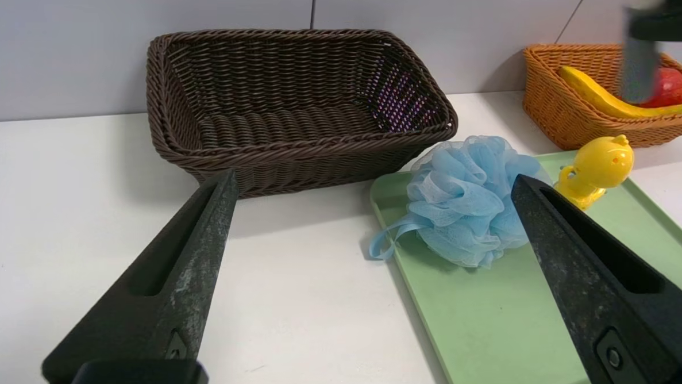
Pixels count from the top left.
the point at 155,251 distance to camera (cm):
8.4
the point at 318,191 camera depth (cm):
42.4
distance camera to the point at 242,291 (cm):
33.4
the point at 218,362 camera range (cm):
29.3
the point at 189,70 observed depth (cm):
41.9
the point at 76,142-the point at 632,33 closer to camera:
point at 632,33
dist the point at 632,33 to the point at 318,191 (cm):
30.4
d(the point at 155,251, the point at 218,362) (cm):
24.8
